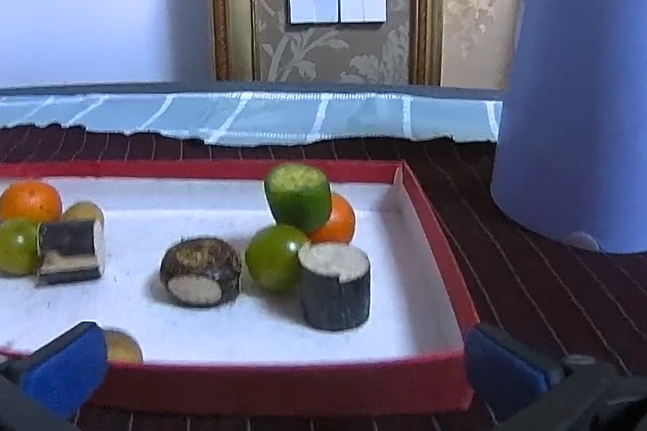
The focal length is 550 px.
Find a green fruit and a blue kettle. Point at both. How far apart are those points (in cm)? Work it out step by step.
Green fruit: at (296, 190), depth ≈ 26.8 cm
Blue kettle: at (606, 133), depth ≈ 28.7 cm
Gap in the image plane ≈ 19.0 cm
Depth gap = 28.7 - 26.8 = 1.9 cm
Distance = √(gap in the image plane² + depth gap²) = √(19.0² + 1.9²) = 19.1 cm
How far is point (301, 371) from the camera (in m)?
0.182
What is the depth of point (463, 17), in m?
1.001
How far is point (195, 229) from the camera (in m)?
0.343
